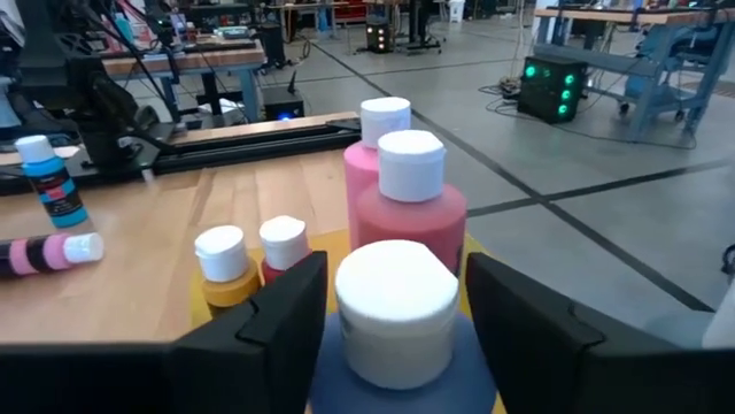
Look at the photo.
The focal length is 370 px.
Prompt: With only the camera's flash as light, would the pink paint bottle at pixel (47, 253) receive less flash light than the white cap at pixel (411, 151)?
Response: yes

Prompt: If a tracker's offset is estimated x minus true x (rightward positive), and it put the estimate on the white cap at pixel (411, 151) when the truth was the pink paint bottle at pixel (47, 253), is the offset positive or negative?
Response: positive

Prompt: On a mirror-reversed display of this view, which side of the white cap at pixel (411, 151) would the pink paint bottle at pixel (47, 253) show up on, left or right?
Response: right

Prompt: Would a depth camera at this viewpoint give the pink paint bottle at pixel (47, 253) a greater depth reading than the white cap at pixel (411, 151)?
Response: yes

